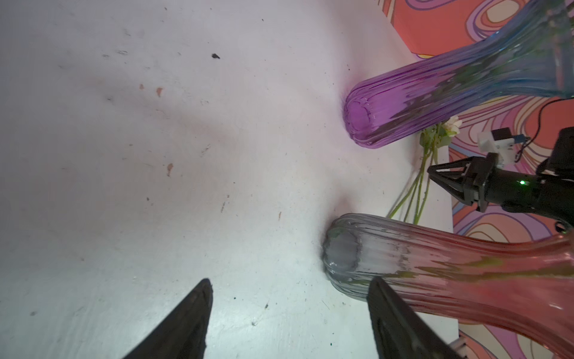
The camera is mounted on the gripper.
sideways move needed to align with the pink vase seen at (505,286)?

0.174 m to the right

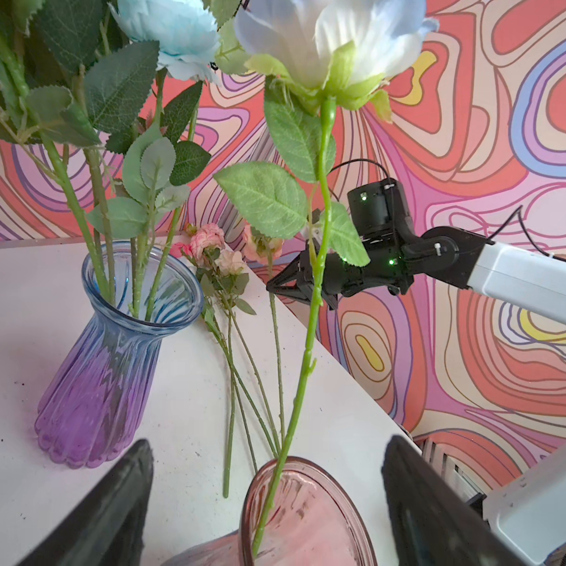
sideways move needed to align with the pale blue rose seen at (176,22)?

0.049 m to the left

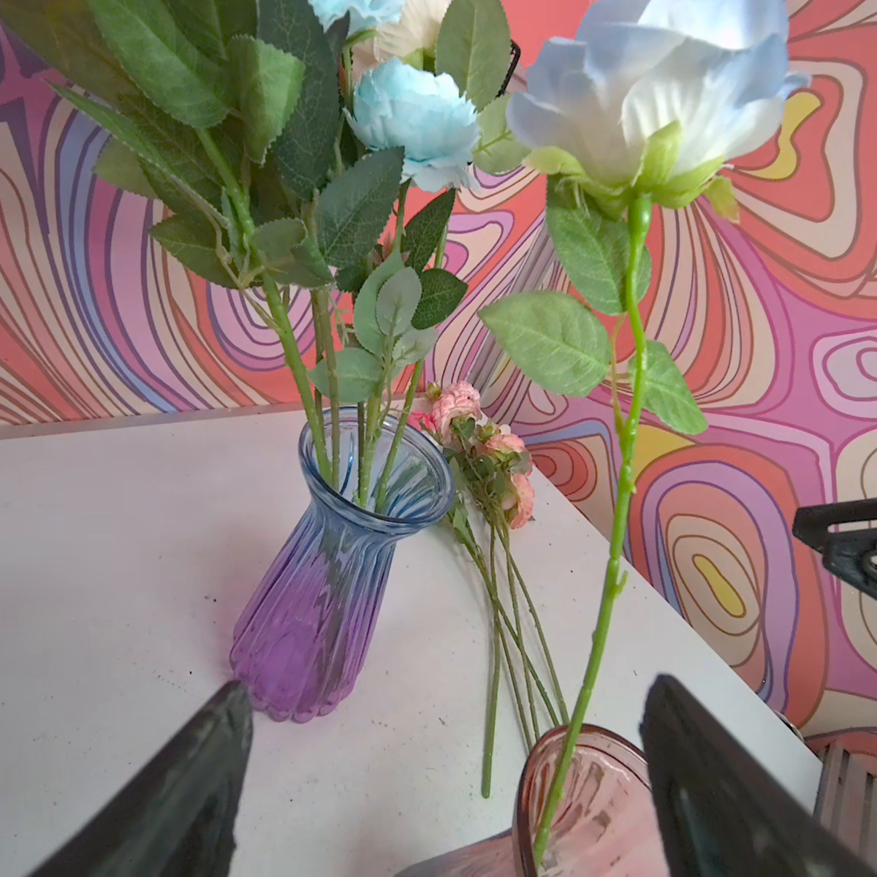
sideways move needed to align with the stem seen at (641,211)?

0.075 m to the right

